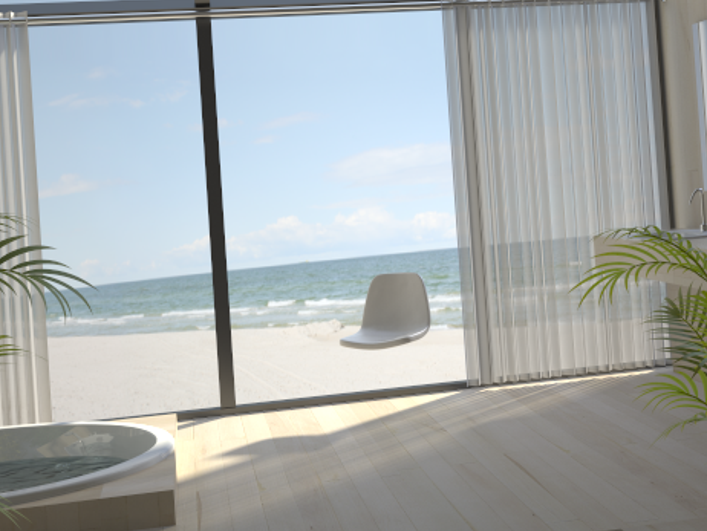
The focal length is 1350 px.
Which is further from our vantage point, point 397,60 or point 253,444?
point 397,60

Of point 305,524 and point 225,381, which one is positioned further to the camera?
point 225,381

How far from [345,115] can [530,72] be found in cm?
1029

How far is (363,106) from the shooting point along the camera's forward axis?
57.0ft

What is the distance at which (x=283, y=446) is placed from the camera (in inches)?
246

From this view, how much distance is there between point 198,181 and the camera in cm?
1730

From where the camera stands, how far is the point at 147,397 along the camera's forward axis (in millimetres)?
17328

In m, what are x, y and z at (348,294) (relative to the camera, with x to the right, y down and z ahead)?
(-0.06, 0.36, 17.54)

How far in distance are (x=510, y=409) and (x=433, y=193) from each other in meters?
10.9

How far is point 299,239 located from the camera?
57.3ft

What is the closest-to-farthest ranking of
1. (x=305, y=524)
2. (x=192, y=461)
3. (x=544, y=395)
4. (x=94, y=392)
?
(x=305, y=524) < (x=192, y=461) < (x=544, y=395) < (x=94, y=392)

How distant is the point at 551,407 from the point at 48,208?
11.4 metres

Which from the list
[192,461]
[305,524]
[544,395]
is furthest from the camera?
[544,395]

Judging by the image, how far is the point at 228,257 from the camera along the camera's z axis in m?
17.4

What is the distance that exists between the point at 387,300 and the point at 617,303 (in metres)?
1.28

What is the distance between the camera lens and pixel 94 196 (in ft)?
55.9

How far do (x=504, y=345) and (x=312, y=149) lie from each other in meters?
10.4

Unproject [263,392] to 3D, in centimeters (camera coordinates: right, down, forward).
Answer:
(-110, 158, 1757)

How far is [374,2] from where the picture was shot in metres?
7.14

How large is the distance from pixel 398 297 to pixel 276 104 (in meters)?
10.7

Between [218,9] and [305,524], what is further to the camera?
[218,9]

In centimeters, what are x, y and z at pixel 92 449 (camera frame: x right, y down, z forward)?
(-115, 81, 634)

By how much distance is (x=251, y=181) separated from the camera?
57.1ft
